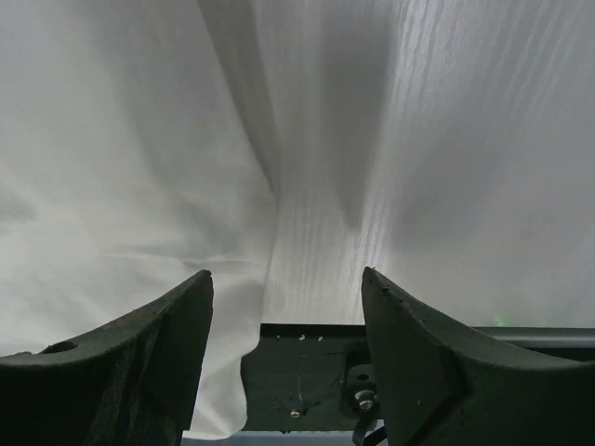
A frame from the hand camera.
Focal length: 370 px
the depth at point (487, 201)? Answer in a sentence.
The distance from the camera to point (487, 201) is 14.3 cm.

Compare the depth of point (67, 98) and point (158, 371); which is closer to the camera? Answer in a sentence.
Weighing point (67, 98) against point (158, 371) for camera distance, the nearer is point (158, 371).

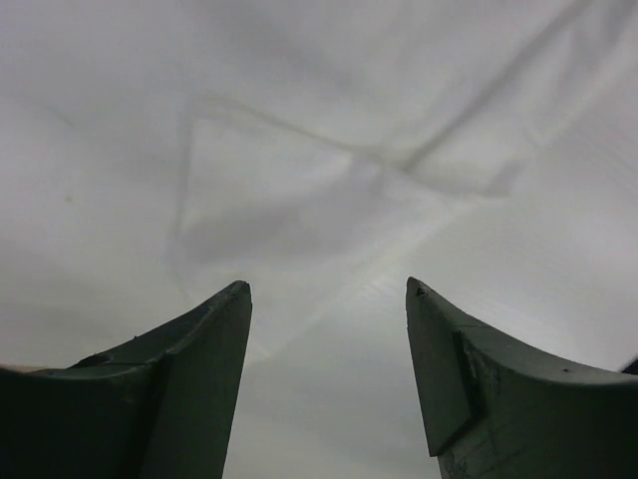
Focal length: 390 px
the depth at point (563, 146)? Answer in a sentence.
The distance from the camera to point (563, 146) is 21.2 cm.

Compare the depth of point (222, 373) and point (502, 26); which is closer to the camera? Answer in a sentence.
Weighing point (222, 373) against point (502, 26) for camera distance, the nearer is point (222, 373).

